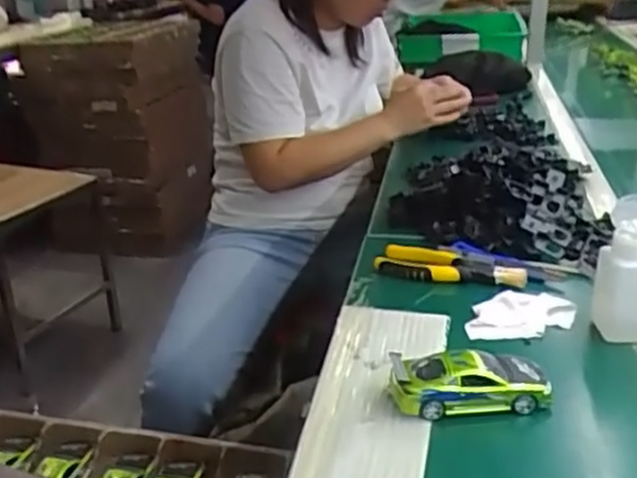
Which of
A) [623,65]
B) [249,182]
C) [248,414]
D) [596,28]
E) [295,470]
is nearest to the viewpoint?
[295,470]

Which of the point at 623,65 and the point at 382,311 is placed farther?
the point at 623,65

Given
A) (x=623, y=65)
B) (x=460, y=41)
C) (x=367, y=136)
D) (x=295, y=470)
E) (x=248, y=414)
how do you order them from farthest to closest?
(x=460, y=41) > (x=623, y=65) > (x=367, y=136) > (x=248, y=414) > (x=295, y=470)

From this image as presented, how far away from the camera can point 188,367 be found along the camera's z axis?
1107 millimetres

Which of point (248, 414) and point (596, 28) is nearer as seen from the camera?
point (248, 414)

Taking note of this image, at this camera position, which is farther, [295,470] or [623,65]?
[623,65]

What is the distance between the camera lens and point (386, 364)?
0.660m

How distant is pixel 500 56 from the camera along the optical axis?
1705mm

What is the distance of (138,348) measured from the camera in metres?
2.147

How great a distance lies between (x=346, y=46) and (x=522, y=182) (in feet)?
2.018

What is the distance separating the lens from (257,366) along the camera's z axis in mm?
1230

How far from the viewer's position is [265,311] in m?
1.316

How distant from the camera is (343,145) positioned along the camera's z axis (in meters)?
1.240

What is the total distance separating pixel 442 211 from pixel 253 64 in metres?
0.526

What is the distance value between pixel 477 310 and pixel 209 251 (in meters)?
0.698

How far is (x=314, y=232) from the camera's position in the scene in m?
1.343

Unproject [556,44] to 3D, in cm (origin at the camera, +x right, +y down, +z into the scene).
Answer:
(83.5, -68.3, 255.6)

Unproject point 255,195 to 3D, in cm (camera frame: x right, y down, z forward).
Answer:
(-11.9, -8.2, 134.3)

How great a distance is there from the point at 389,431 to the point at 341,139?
74.8 cm

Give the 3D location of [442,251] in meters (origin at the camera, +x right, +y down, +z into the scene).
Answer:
(0.145, 0.015, 0.847)

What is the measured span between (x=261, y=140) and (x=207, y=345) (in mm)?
376

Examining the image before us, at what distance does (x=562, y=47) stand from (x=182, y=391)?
2046 mm

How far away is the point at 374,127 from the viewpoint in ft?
4.058
